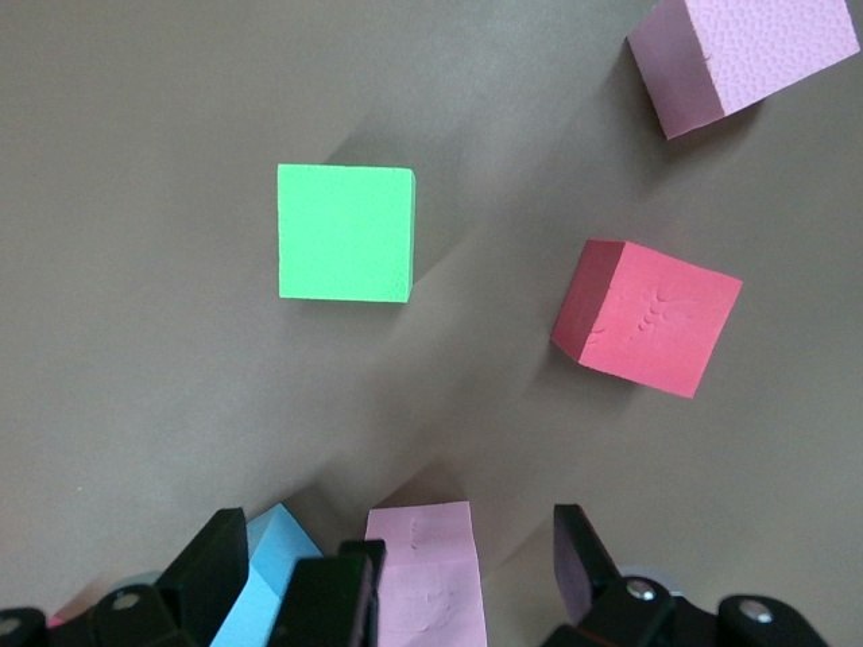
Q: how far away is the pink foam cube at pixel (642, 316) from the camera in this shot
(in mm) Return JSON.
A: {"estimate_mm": 246}
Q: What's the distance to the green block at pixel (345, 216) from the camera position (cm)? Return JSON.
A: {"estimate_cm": 23.4}
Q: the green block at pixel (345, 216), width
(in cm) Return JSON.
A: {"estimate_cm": 6.0}
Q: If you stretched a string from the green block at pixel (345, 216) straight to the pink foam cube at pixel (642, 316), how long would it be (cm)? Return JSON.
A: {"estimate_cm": 14.6}
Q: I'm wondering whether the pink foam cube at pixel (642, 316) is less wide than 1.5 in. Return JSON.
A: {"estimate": false}
